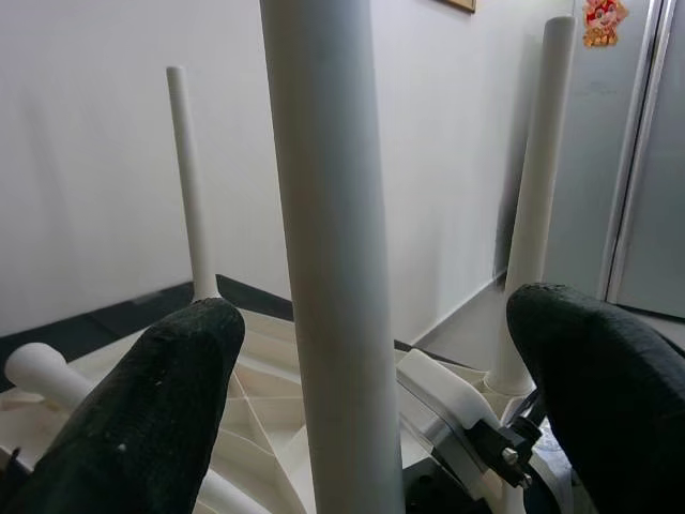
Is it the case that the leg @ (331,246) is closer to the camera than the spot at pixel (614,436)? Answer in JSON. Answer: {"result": false}
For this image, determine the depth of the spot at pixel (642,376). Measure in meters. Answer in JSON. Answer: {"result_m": 0.064}
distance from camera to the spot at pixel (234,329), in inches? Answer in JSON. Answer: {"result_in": 3.7}
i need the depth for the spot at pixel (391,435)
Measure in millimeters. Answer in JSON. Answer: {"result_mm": 103}
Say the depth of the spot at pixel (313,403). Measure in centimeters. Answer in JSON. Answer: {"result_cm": 9.9}
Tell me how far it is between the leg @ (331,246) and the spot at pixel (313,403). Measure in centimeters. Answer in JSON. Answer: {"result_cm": 3.7}
